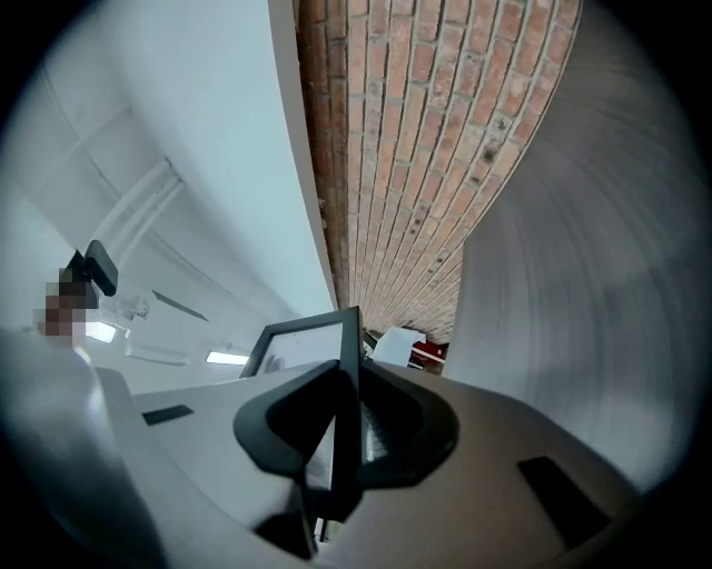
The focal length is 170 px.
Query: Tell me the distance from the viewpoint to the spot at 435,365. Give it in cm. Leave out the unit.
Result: 191.7
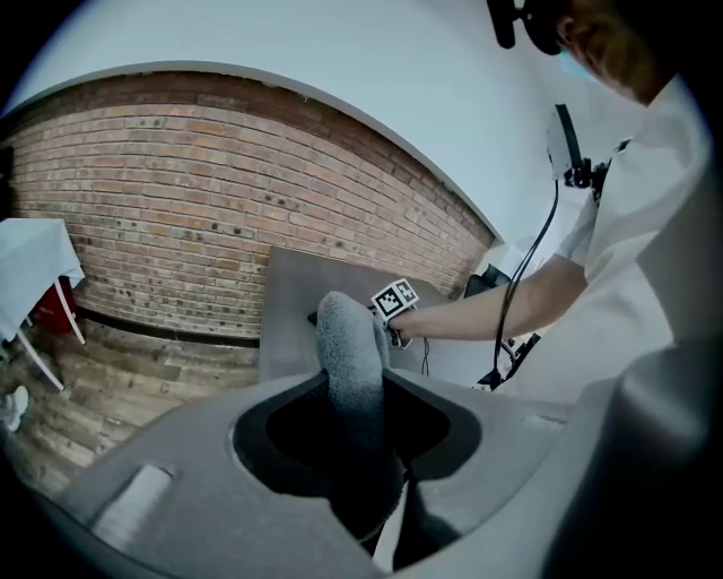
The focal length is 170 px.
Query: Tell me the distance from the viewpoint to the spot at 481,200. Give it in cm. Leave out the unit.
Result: 97.4
